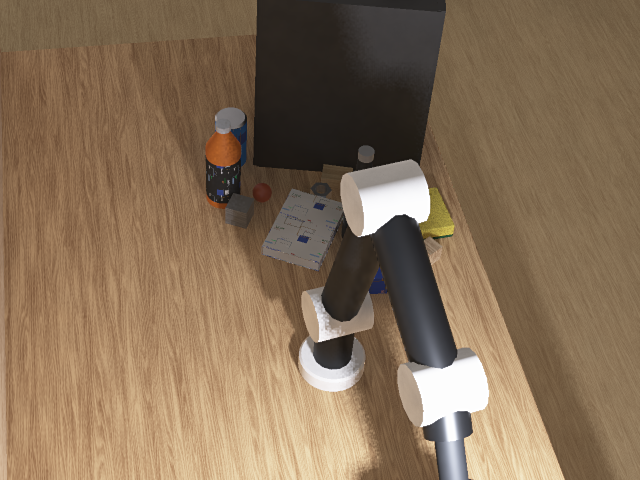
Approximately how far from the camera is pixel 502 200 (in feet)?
11.280

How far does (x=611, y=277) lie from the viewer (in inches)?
128.15

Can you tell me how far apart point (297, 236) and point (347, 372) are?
347 mm

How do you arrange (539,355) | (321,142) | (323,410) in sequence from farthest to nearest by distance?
(539,355) → (321,142) → (323,410)

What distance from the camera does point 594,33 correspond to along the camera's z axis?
402.7cm

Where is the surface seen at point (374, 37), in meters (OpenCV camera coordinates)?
(0.103, -0.382, 2.190)

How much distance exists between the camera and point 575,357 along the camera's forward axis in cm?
305.4

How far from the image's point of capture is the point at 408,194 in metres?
1.605

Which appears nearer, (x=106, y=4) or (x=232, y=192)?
(x=232, y=192)

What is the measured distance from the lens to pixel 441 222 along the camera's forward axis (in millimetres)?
2328

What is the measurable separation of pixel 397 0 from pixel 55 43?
1.951m

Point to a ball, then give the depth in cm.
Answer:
(262,192), 235.2 cm

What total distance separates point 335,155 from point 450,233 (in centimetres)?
29.3

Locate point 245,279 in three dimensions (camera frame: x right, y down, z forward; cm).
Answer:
(-14.4, 7.6, 223.7)

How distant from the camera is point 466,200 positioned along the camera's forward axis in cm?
342.9

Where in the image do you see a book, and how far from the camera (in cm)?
(304, 230), 230.0 cm

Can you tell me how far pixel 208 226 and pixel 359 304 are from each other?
526 mm

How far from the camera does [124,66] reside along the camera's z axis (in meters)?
2.649

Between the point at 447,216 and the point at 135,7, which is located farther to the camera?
the point at 135,7
